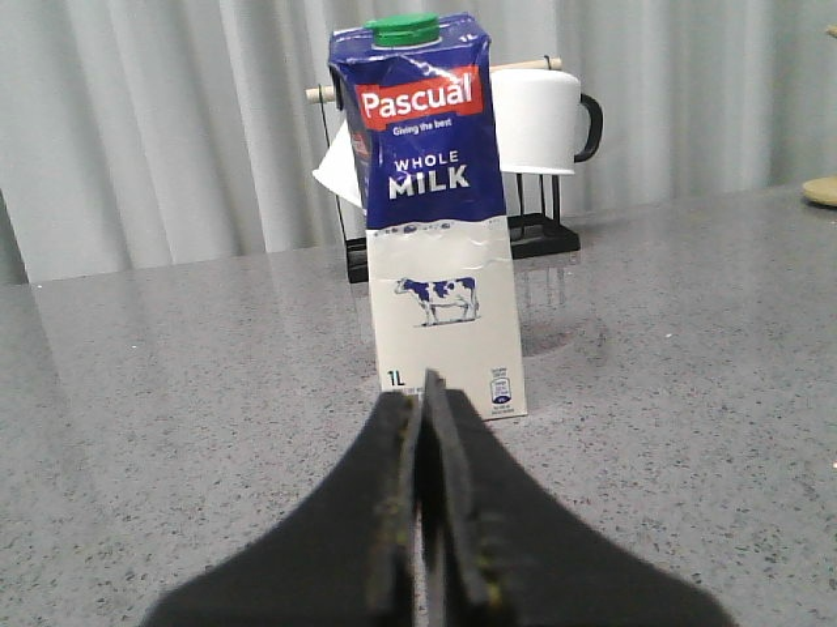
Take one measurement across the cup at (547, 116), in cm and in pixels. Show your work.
True span ≈ 8.6 cm
Edge pixels: (547, 71), (547, 174)
Span in the image = 174 − 71 = 103 px
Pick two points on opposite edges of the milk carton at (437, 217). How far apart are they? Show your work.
True span ≈ 6.5 cm
Edge pixels: (366, 225), (504, 210)
Span in the image = √((504 − 366)² + (225 − 210)²) = 139 px
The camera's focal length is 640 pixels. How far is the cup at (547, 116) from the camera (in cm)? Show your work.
Distance = focal length × true span ÷ span in the image = 640 × 8.6 ÷ 103 = 53.4 cm
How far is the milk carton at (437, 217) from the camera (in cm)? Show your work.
Distance = focal length × true span ÷ span in the image = 640 × 6.5 ÷ 139 = 29.9 cm
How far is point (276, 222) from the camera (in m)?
0.771
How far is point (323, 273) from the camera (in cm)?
66.4
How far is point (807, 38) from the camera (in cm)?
75.6
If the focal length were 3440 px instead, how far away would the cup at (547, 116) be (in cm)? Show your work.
Distance = focal length × true span ÷ span in the image = 3440 × 8.6 ÷ 103 = 287.2 cm
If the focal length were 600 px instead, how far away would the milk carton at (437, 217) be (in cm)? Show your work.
Distance = focal length × true span ÷ span in the image = 600 × 6.5 ÷ 139 = 28.1 cm
